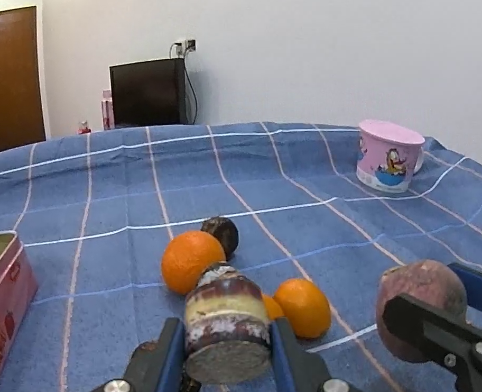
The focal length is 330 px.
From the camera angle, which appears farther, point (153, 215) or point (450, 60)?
point (450, 60)

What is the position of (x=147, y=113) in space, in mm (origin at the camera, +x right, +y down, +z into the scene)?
(-561, -516, 1864)

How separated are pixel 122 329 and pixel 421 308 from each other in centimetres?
17.1

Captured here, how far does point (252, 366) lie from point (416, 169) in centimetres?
48.1

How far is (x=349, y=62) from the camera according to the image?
3.615 ft

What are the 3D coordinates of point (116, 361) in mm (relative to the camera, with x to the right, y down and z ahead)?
(-72, 94, 159)

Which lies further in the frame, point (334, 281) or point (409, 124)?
point (409, 124)

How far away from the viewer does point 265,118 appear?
146.9cm

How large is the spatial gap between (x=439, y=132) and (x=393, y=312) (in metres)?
1.054

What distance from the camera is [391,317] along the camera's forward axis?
0.117 m

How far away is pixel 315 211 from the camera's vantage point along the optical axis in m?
0.351

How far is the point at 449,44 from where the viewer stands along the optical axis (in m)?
0.812

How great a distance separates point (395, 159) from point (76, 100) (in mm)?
3325

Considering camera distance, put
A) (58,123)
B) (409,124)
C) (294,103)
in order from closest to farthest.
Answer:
(409,124) → (294,103) → (58,123)

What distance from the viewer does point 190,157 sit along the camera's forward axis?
44.7 cm

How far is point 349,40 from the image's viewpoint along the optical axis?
107.1 cm

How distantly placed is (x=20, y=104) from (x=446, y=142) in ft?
14.750

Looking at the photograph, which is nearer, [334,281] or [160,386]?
[160,386]

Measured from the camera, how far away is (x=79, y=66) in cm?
273.2

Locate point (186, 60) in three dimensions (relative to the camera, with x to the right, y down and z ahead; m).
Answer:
(-0.296, -0.778, 1.721)

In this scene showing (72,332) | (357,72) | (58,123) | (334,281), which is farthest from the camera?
(58,123)

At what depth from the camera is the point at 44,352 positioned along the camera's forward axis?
157mm

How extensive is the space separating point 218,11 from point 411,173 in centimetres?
142.5
